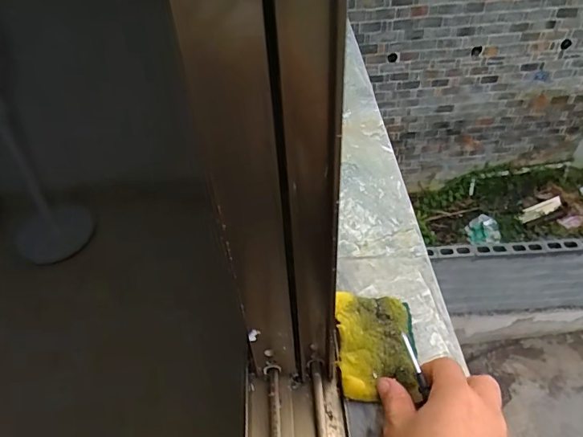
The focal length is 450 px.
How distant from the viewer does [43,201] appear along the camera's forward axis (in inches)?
71.94

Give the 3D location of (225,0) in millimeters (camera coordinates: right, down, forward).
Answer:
(-69, -226, 467)

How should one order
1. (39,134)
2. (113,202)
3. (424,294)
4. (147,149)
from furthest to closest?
1. (113,202)
2. (147,149)
3. (39,134)
4. (424,294)

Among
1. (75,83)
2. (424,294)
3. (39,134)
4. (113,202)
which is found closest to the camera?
(424,294)

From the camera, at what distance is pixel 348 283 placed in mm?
433

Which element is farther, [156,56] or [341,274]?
[156,56]

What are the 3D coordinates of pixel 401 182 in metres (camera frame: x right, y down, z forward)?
(0.130, -0.043, 0.535)

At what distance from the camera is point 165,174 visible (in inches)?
72.04

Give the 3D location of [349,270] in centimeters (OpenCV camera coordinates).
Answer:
(5.7, 5.1, 44.2)

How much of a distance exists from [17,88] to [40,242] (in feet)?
2.478

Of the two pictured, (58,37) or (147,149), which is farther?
(147,149)

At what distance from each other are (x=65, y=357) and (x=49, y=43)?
1.230 meters

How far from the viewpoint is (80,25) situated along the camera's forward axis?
112.2cm

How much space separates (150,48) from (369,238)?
3.358 feet

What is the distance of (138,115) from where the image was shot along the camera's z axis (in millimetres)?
1568

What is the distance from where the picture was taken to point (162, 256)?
1737mm

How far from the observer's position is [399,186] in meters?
0.529

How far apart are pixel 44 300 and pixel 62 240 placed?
0.269 meters

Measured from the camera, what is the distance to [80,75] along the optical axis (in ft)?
4.429

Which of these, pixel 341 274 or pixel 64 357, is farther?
pixel 64 357

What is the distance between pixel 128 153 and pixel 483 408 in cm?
166.5

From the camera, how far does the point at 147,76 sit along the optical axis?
1.378 m

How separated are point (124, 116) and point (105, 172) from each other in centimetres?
31.0
